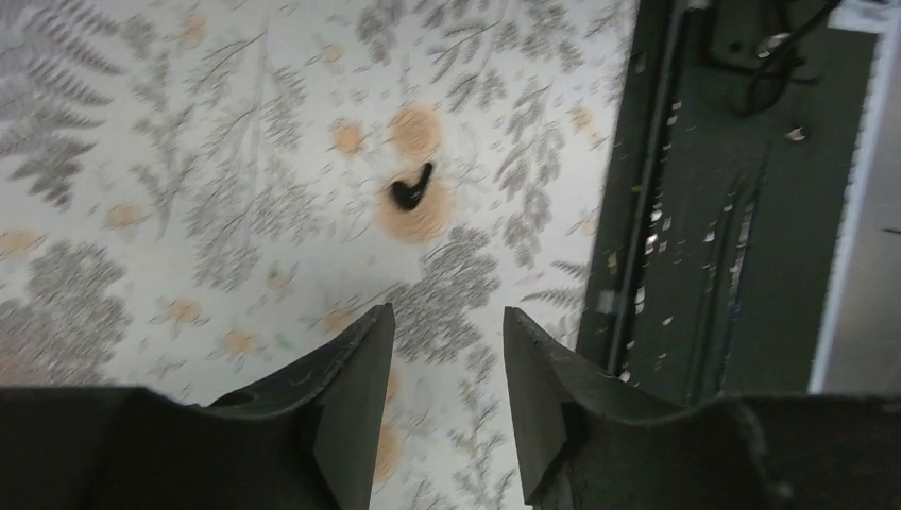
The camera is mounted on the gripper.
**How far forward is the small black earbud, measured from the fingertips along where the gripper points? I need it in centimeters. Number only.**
11.2

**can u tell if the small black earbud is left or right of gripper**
left

